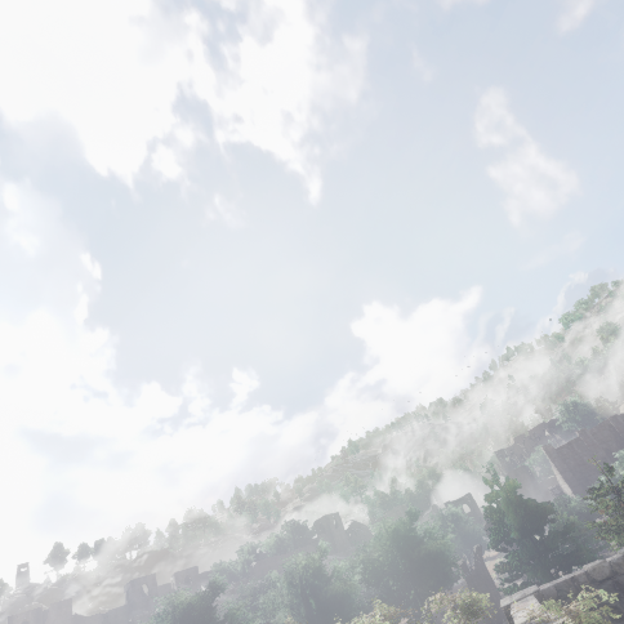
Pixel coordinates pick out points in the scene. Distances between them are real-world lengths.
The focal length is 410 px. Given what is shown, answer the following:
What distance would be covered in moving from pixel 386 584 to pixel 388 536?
5.18 meters

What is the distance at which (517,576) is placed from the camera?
2564 centimetres

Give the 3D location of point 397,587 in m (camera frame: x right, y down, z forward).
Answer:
(8.61, 27.34, 39.50)

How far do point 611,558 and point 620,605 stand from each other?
118cm

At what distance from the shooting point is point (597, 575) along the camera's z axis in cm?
1167

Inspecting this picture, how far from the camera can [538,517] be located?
25.5 metres

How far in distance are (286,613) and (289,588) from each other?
7.58 feet

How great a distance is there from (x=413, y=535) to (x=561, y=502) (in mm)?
18485

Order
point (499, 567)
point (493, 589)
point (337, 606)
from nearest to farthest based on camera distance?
point (499, 567) → point (337, 606) → point (493, 589)

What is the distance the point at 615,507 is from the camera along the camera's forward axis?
59.4ft

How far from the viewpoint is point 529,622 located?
9.00 m

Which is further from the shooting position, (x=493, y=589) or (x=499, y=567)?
(x=493, y=589)

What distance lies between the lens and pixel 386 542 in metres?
41.7

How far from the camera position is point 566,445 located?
179 ft

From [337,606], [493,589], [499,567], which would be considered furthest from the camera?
[493,589]

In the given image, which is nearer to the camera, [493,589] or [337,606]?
[337,606]

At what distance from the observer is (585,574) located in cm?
1180

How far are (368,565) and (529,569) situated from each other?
20.1 m

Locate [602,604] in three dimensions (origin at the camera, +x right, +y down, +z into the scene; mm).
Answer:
(8482, 8510, 11370)

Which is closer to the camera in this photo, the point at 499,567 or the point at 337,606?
the point at 499,567

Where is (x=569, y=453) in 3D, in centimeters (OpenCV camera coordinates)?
(3506, 1927, 5405)

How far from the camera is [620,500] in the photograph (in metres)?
18.3

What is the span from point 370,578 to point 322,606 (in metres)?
5.69
